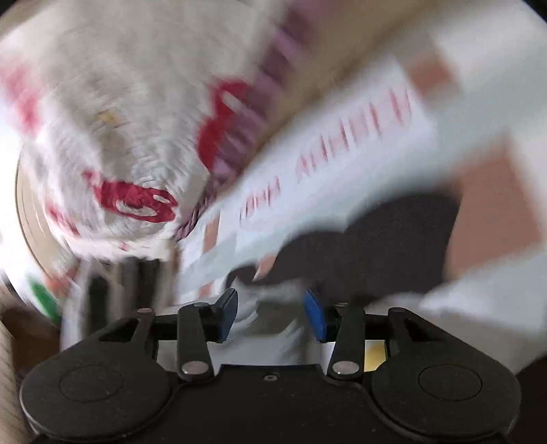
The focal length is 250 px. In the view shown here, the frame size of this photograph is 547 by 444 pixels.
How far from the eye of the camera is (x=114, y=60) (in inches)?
9.23

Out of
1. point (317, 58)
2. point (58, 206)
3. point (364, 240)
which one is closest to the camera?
point (364, 240)

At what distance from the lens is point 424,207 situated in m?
0.132

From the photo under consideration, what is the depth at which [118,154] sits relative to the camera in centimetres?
41.4

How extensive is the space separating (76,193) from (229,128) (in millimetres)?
502

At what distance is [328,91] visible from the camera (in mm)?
256

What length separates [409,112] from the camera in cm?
15.4

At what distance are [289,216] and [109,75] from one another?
1.093 feet

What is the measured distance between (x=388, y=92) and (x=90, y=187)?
0.654 metres

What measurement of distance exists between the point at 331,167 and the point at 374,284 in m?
0.115

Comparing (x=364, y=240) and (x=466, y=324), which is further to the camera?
(x=364, y=240)

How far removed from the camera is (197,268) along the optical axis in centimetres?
44.3

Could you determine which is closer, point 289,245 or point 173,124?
point 289,245

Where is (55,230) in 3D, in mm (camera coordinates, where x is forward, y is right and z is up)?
(824, -944, 48)

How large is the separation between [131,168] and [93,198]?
22.0cm

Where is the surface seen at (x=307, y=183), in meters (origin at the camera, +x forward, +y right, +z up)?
(0.241, 0.037, 0.056)

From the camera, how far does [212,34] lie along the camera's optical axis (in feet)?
0.718

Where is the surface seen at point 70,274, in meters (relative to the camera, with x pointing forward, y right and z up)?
(0.765, -0.779, -0.129)

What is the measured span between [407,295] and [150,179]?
51.5 centimetres

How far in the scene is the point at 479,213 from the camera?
100 mm

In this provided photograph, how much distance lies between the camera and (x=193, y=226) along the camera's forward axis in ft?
1.804

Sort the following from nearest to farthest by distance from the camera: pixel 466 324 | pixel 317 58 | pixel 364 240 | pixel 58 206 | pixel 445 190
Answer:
pixel 466 324 < pixel 445 190 < pixel 364 240 < pixel 317 58 < pixel 58 206

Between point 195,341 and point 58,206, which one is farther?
point 58,206
